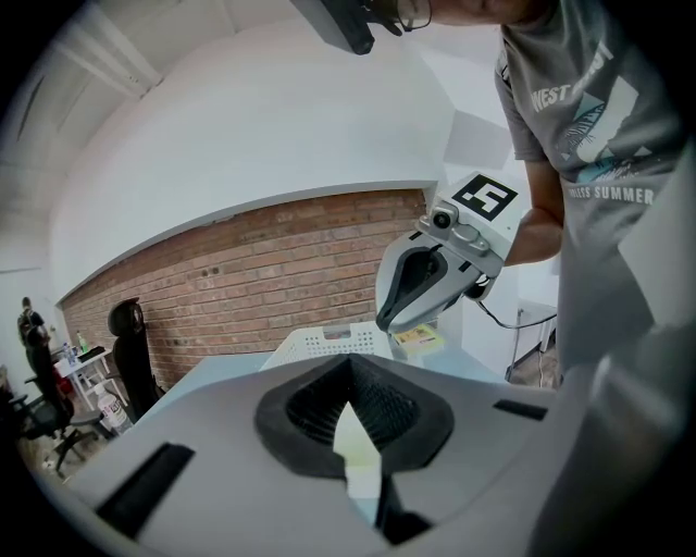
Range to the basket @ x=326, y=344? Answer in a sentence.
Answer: From where the picture was taken, the basket @ x=326, y=344 is about 45.0 cm away.
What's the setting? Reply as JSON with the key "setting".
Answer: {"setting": "indoor office or workshop"}
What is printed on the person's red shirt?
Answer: The shirt is grey, not red, and it has white lettering and a blue and white graphic.
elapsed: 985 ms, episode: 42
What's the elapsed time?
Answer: 985 ms
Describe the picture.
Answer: A fisheye view from a gripper shows a person beside a table, holding another grey and white gripper with a black and white marker, in a room with office chairs.
